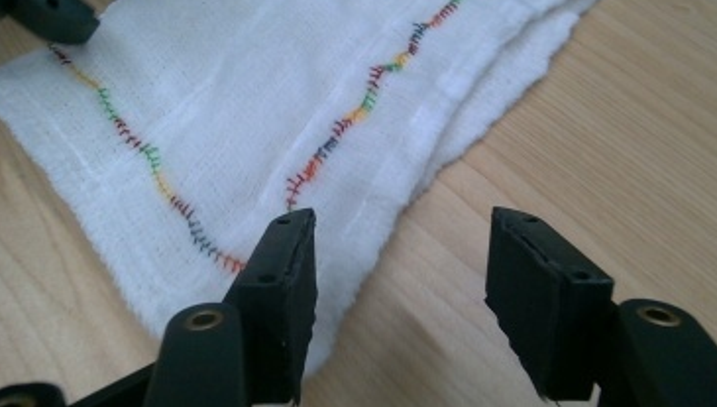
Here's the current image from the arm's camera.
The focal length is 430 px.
Camera-to-cloth @ column 275, row 101 range? (Unit: millimeters)
156 mm
Camera-to-spot at pixel column 682, row 99 range? (Unit: millimeters)
189 mm
Camera-to-spot at pixel column 274, row 38 range? (Unit: millimeters)
171 mm
Camera-to-spot at pixel column 61, row 297 range? (Unit: millimeters)
122 mm
Camera-to-spot at pixel column 417, row 374 range? (Unit: millimeters)
121 mm
Camera-to-spot at pixel column 336, row 71 range? (Unit: millimeters)
167 mm
